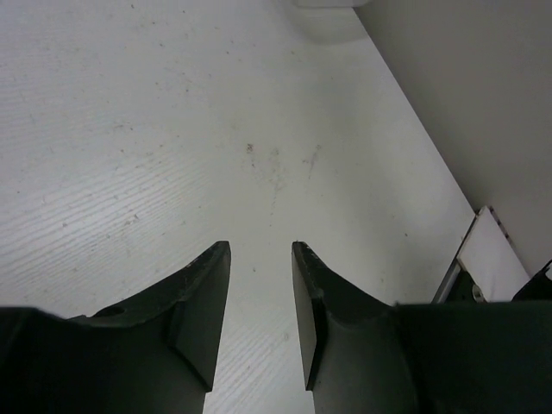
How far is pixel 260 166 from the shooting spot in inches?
12.64

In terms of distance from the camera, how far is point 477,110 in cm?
55.8

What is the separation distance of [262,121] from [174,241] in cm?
16.2

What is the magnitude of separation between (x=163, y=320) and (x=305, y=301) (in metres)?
0.045

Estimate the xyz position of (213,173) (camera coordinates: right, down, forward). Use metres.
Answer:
(-0.048, -0.032, 0.286)

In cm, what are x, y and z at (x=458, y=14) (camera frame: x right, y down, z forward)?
(29.5, -30.9, 52.0)

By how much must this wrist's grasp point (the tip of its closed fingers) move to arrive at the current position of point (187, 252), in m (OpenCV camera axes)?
(-0.056, 0.014, 0.101)

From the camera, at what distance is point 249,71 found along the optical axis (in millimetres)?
355

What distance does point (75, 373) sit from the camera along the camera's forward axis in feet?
0.142

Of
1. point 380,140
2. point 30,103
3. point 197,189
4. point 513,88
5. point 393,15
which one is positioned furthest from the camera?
point 393,15

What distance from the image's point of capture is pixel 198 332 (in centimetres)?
9.6

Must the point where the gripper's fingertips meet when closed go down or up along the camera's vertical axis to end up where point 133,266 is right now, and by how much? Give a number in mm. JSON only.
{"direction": "down", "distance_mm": 20}

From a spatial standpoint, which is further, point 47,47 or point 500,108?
point 500,108

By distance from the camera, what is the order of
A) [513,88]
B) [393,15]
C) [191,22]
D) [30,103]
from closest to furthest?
[30,103], [191,22], [513,88], [393,15]

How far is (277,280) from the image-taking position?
0.956ft

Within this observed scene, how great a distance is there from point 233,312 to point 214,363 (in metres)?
0.139

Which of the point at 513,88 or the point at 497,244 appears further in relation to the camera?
the point at 497,244

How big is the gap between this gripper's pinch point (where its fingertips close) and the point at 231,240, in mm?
130

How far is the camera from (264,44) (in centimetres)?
38.5

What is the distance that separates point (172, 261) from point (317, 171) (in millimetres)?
195

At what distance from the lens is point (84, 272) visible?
0.207 metres

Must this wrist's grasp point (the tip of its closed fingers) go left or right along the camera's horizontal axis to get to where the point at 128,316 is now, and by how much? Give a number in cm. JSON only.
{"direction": "left", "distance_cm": 2.4}

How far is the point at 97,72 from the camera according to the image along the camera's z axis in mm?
253

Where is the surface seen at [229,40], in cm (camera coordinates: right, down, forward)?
(-4.2, -18.1, 35.2)

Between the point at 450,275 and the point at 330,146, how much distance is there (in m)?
0.258

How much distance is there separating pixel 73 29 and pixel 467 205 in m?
0.602

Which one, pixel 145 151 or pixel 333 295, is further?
pixel 145 151
